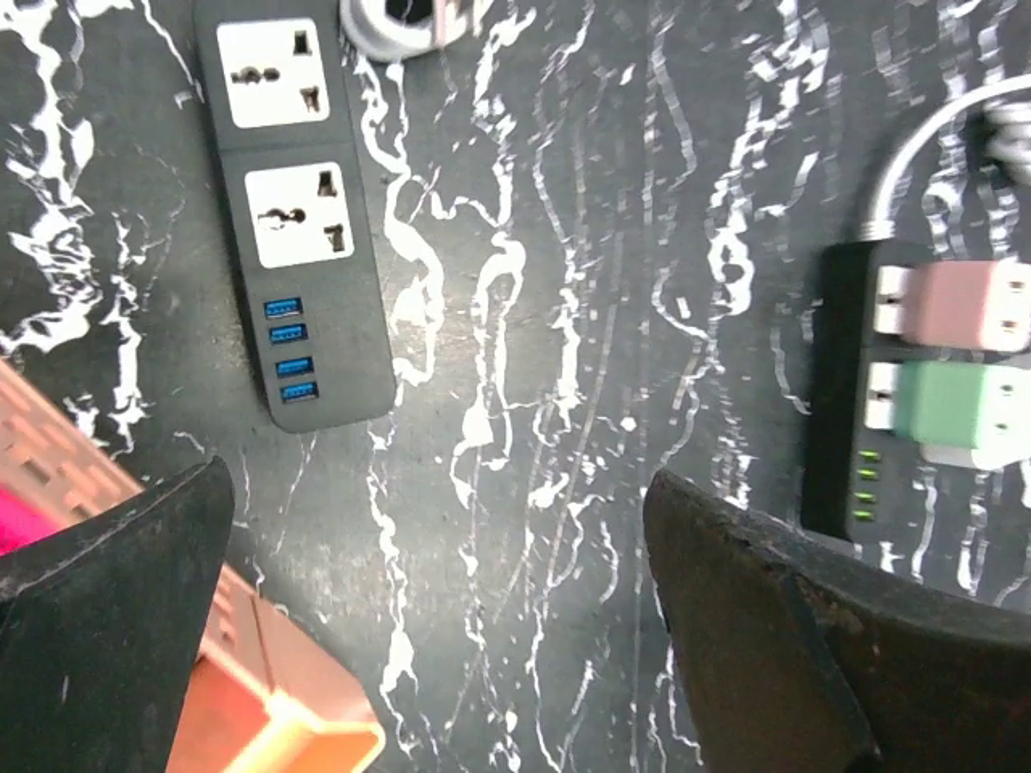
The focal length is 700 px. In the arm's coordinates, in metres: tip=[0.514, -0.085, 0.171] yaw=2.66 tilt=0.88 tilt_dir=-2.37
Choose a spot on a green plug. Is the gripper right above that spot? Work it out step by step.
Green plug: at (973, 403)
Spot straight below the gripper: (324, 423)
Error right in the picture ≈ 0.297 m
Error up in the picture ≈ 0.003 m
Picture right, in the arm's axes = (cos(yaw), sin(yaw)) = (cos(2.66), sin(2.66)) = (-0.886, 0.463)
Picture up, in the arm's axes = (-sin(yaw), cos(yaw)) = (-0.463, -0.886)
Move = error right · picture right + error up · picture up = 0.297 · (-0.886, 0.463) + 0.003 · (-0.463, -0.886) = (-0.265, 0.135) m
New position = tip + move = (0.514, -0.085) + (-0.265, 0.135) = (0.249, 0.050) m
Length of the move = √((-0.265)² + 0.135²) = 0.297 m
Lined up (within 0.02 m)? 0.297 ≥ 0.02, so no
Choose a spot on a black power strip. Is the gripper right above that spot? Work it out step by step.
Black power strip: at (836, 387)
Spot straight below the gripper: (324, 423)
Error right in the picture ≈ 0.274 m
Error up in the picture ≈ 0.008 m
Picture right, in the arm's axes = (cos(yaw), sin(yaw)) = (cos(2.66), sin(2.66)) = (-0.886, 0.463)
Picture up, in the arm's axes = (-sin(yaw), cos(yaw)) = (-0.463, -0.886)
Move = error right · picture right + error up · picture up = 0.274 · (-0.886, 0.463) + 0.008 · (-0.463, -0.886) = (-0.246, 0.120) m
New position = tip + move = (0.514, -0.085) + (-0.246, 0.120) = (0.268, 0.035) m
Length of the move = √((-0.246)² + 0.120²) = 0.274 m
Lined up (within 0.02 m)? 0.274 ≥ 0.02, so no
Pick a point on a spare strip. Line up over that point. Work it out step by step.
Spare strip: at (297, 210)
Spot straight below the gripper: (324, 423)
Error right in the picture ≈ -0.009 m
Error up in the picture ≈ 0.078 m
Picture right, in the arm's axes = (cos(yaw), sin(yaw)) = (cos(2.66), sin(2.66)) = (-0.886, 0.463)
Picture up, in the arm's axes = (-sin(yaw), cos(yaw)) = (-0.463, -0.886)
Move = error right · picture right + error up · picture up = -0.009 · (-0.886, 0.463) + 0.078 · (-0.463, -0.886) = (-0.028, -0.073) m
New position = tip + move = (0.514, -0.085) + (-0.028, -0.073) = (0.486, -0.158) m
Length of the move = √((-0.028)² + (-0.073)²) = 0.078 m
Lined up already (within 0.02 m)? 0.078 ≥ 0.02, so no
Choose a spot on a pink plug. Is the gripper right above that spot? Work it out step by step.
Pink plug: at (957, 303)
Spot straight below the gripper: (324, 423)
Error right in the picture ≈ 0.294 m
Error up in the picture ≈ 0.050 m
Picture right, in the arm's axes = (cos(yaw), sin(yaw)) = (cos(2.66), sin(2.66)) = (-0.886, 0.463)
Picture up, in the arm's axes = (-sin(yaw), cos(yaw)) = (-0.463, -0.886)
Move = error right · picture right + error up · picture up = 0.294 · (-0.886, 0.463) + 0.050 · (-0.463, -0.886) = (-0.284, 0.092) m
New position = tip + move = (0.514, -0.085) + (-0.284, 0.092) = (0.230, 0.007) m
Length of the move = √((-0.284)² + 0.092²) = 0.299 m
Lined up (within 0.02 m)? 0.299 ≥ 0.02, so no
